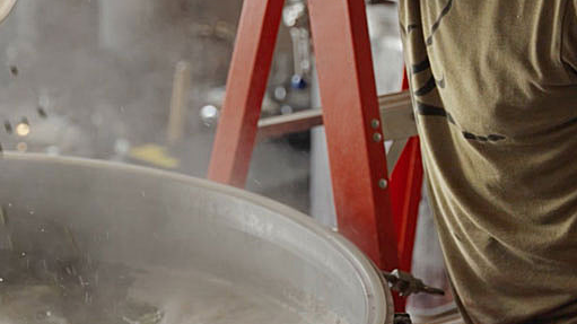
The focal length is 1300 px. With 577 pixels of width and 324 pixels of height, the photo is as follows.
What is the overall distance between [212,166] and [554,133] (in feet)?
2.44

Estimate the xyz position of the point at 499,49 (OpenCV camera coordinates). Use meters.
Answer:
(0.26, -0.14, 1.57)

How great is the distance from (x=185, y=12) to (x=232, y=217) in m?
2.71

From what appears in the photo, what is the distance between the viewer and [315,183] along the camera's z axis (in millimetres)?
3346

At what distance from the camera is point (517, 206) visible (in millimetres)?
1654

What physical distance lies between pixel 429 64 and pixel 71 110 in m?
2.69

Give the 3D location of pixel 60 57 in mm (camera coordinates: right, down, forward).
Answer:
(-777, -358, 4392)

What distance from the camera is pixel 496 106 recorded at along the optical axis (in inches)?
62.9

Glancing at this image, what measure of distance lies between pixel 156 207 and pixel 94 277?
0.17 metres

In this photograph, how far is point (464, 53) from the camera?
64.8 inches

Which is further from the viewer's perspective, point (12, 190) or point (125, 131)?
point (125, 131)

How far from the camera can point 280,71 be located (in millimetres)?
4096

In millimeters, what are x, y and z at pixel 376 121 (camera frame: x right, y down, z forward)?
(129, -60, 1895)

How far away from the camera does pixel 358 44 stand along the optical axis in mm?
1873

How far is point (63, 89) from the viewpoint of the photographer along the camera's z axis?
14.5 ft

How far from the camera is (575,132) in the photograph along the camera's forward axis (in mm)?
1555

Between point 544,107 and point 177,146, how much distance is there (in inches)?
106

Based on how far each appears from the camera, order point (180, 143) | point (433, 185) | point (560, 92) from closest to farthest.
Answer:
point (560, 92) < point (433, 185) < point (180, 143)

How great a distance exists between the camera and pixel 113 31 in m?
4.77

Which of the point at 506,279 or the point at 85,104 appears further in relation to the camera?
the point at 85,104

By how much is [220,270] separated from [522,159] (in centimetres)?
60

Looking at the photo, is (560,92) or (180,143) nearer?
(560,92)

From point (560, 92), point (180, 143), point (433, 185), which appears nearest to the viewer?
point (560, 92)
